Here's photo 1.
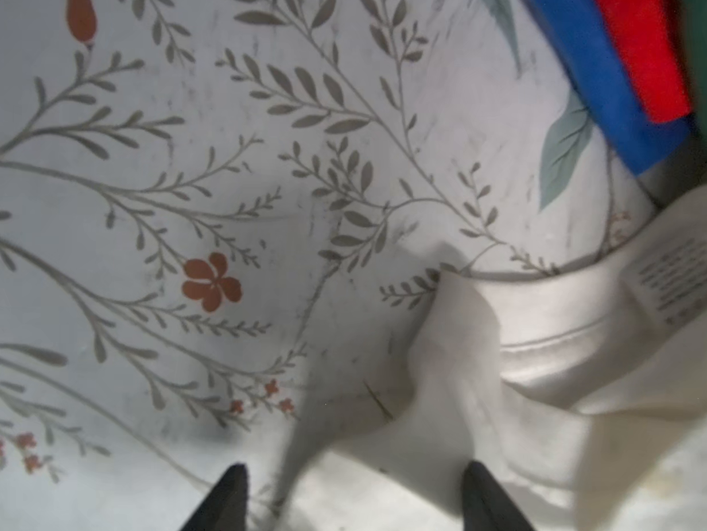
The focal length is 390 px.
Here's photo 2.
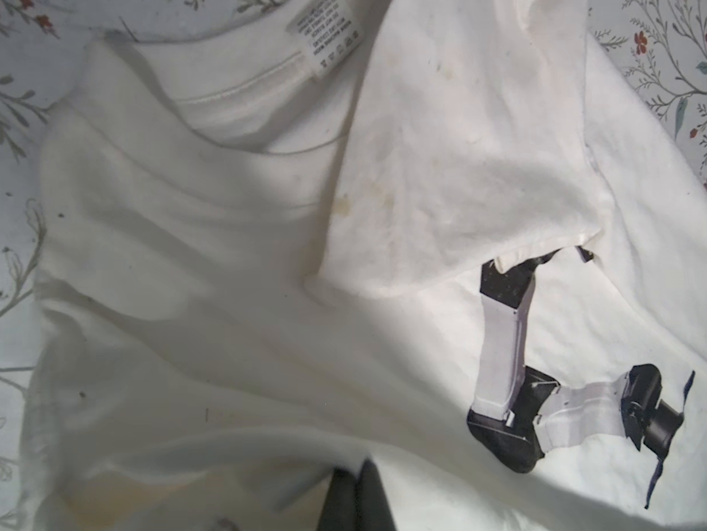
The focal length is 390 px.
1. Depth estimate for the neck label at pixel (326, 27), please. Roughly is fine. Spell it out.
Seventeen centimetres.
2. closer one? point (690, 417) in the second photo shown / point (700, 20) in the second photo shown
Point (700, 20) in the second photo shown.
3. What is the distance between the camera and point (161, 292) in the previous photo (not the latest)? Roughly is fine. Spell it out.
Ten centimetres.
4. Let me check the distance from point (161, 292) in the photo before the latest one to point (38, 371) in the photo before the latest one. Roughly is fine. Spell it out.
Three centimetres.
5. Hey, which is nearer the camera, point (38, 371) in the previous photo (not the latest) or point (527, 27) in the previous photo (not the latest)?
Point (38, 371) in the previous photo (not the latest).
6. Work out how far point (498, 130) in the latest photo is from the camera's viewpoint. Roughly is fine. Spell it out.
Twenty centimetres.
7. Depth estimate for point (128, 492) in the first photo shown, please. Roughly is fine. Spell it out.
Ten centimetres.
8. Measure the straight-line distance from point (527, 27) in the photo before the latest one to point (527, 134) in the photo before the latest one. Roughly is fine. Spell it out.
Three centimetres.
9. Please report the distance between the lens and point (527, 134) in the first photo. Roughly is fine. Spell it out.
Twelve centimetres.
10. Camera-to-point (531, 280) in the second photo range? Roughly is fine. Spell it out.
Twenty-four centimetres.
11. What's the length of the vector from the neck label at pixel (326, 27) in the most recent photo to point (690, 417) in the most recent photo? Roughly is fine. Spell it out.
Forty-three centimetres.
